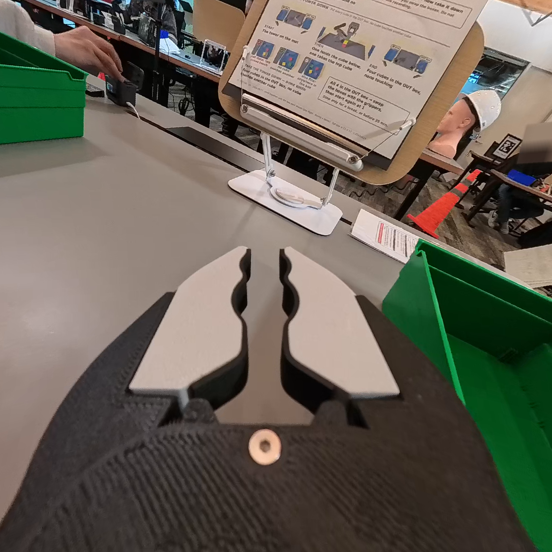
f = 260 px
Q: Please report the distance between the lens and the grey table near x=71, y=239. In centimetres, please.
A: ~27.7 cm
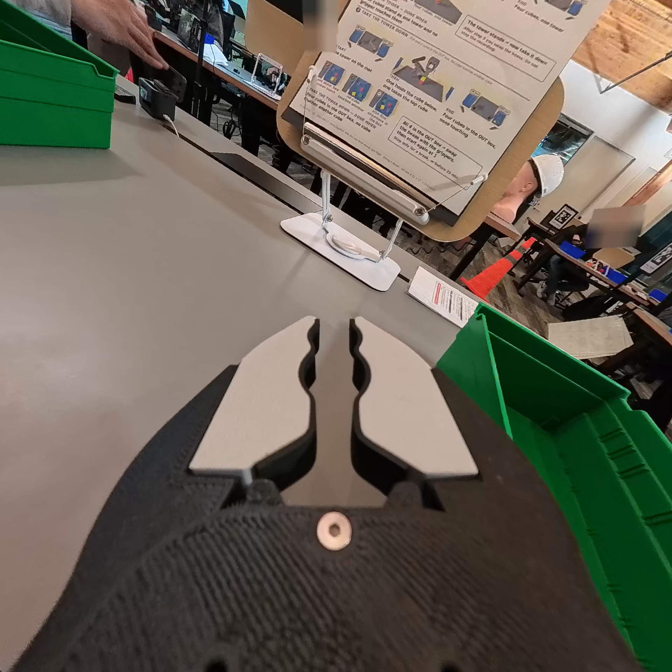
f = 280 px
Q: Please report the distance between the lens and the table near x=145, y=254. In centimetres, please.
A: ~30.4 cm
